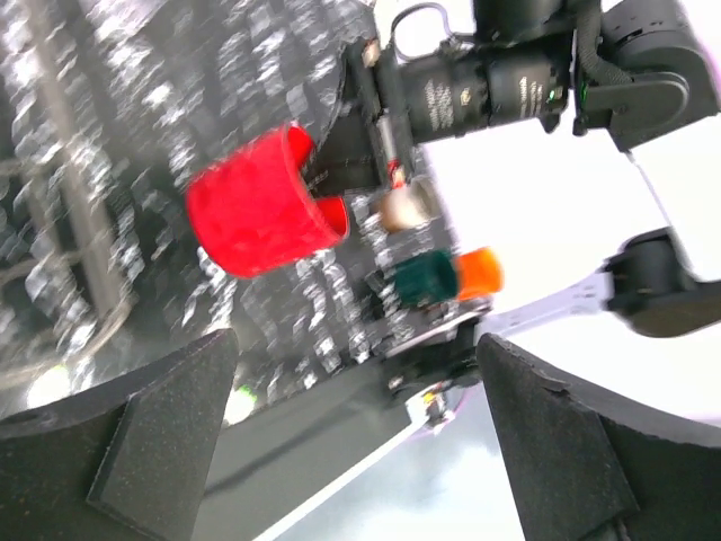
Does the extended centerline of the gripper come within 5 cm of the red cup? (yes/no) -> No.
What's the approach-axis offset to the red cup from the fingertips? Answer in centimetres. Use a full sentence. -> The red cup lies ahead of the gripper tips, along the gripper axis, by 12.3 cm.
